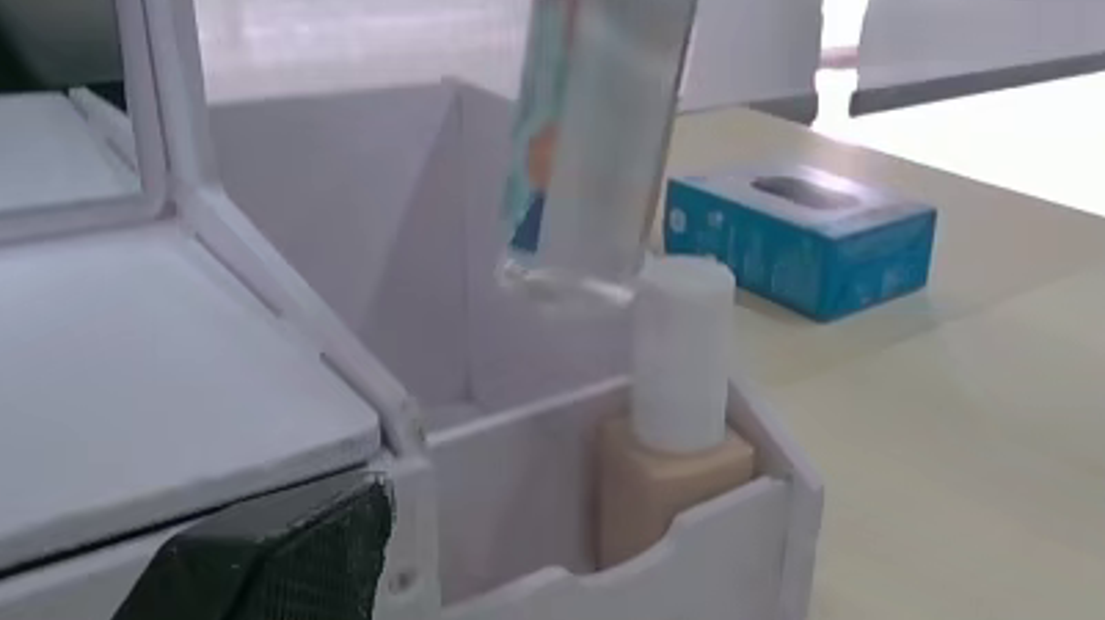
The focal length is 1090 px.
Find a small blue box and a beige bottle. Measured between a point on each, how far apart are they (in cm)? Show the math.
Small blue box: at (817, 243), depth ≈ 52.7 cm
Beige bottle: at (670, 453), depth ≈ 27.6 cm
Gap in the image plane ≈ 11.4 cm
Depth gap = 52.7 - 27.6 = 25.1 cm
Distance = sqrt(gap in the image plane^2 + depth gap^2) = sqrt(11.4^2 + 25.1^2) = 27.6 cm
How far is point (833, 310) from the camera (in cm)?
53.7
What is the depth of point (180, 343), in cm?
22.0
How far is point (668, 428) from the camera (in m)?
0.273
